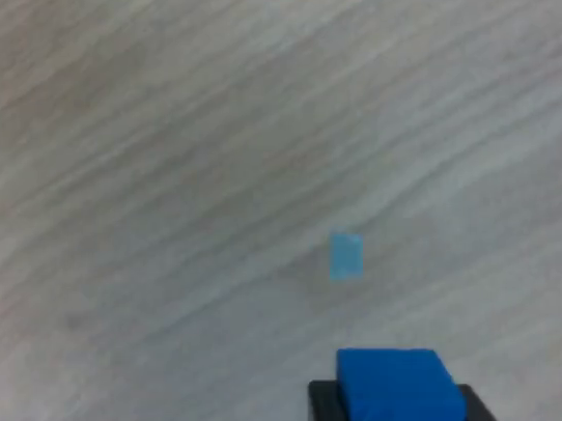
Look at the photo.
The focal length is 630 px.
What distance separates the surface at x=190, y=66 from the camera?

around 17 centimeters

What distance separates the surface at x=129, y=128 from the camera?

around 18 centimeters

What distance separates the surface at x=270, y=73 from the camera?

around 18 centimeters

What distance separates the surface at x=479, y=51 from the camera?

around 18 centimeters

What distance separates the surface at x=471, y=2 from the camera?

around 17 centimeters

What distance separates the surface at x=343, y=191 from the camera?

around 19 centimeters

